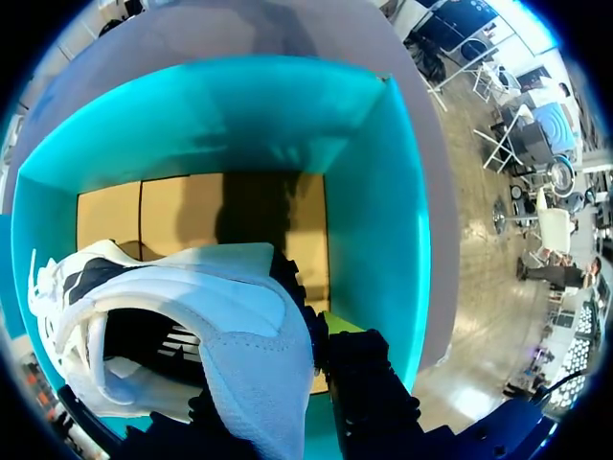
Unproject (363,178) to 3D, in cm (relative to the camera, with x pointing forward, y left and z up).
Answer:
(12.8, -3.9, 3.7)

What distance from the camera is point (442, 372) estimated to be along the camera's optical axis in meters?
1.27

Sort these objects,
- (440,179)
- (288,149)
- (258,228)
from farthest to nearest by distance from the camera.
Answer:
(440,179), (258,228), (288,149)

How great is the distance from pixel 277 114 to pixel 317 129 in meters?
0.03

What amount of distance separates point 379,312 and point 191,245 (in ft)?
0.60

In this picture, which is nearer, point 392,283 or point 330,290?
point 392,283

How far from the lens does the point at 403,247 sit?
9.2 centimetres

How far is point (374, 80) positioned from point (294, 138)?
78mm

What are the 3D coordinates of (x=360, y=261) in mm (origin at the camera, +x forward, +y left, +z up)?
(140, -39, -19)

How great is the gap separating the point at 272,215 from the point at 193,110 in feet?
0.42

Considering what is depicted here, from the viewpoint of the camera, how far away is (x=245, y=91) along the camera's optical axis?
9.0 centimetres

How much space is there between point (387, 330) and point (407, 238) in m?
0.06

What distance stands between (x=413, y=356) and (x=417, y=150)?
104mm

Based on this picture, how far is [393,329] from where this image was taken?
98mm

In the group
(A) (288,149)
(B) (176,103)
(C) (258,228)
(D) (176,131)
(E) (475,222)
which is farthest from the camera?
(E) (475,222)

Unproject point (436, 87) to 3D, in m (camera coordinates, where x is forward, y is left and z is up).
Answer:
(1.242, -1.253, 1.401)

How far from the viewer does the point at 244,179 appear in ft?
0.65

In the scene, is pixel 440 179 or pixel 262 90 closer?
pixel 262 90

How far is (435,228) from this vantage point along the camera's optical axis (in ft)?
0.83

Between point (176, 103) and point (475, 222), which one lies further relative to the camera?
point (475, 222)

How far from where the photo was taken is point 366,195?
0.13 m

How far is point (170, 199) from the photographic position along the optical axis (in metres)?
0.18

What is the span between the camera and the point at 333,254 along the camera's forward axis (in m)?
0.20
